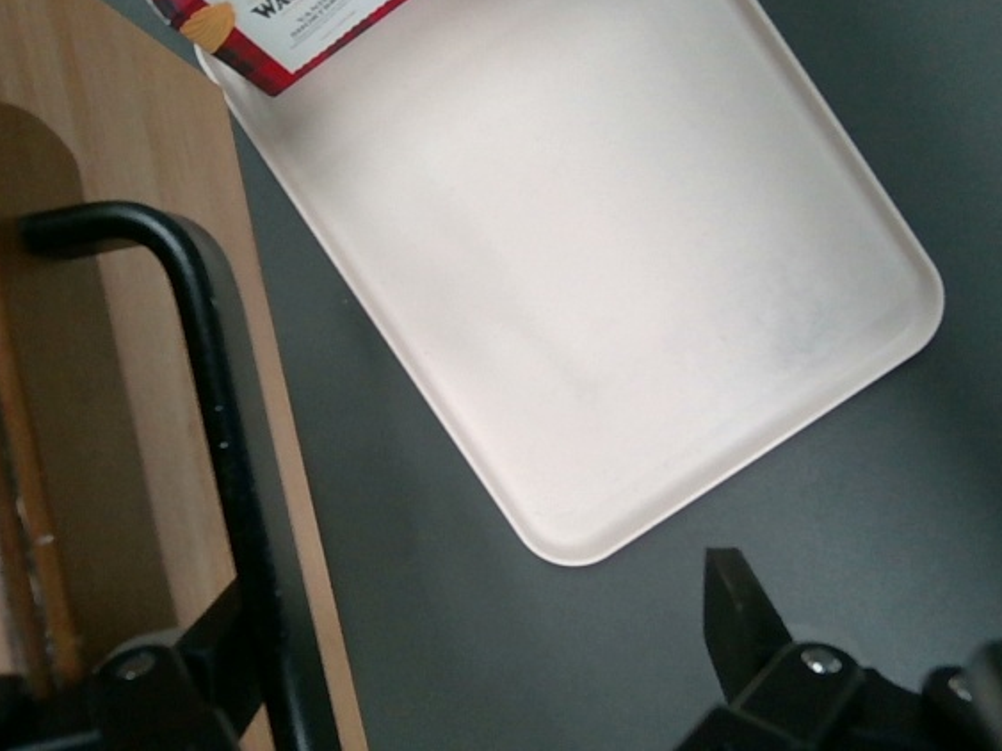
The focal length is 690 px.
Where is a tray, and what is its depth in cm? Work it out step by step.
Pixel: (595, 207)
Endpoints: (378, 326), (787, 54)
Size in pixels = √((787 - 378)² + (326 - 54)²) = 491 px
Actual size ≈ 26.8 cm
Distance from the camera = focal length × actual size / size in pixels = 690 × 26.8 / 491 = 37.7 cm
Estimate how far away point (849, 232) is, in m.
0.373
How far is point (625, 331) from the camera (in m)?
0.381
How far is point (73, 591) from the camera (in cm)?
11.8
